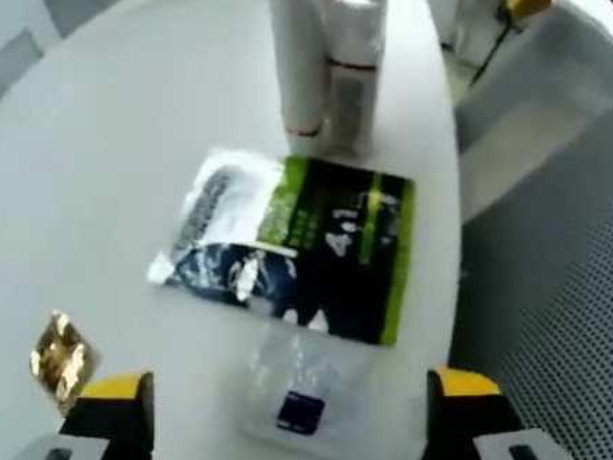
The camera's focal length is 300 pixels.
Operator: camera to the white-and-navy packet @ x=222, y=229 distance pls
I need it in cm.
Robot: Approximately 19.1 cm.
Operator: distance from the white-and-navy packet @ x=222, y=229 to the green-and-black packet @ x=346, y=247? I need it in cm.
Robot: Approximately 8.1 cm.
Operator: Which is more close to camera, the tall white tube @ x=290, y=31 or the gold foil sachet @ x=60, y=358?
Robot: The tall white tube.
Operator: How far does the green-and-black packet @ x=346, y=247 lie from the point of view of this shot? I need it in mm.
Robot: Approximately 181 mm.
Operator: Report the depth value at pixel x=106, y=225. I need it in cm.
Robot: Approximately 20.0 cm.
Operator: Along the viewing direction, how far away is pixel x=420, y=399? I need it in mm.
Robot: Approximately 137 mm.
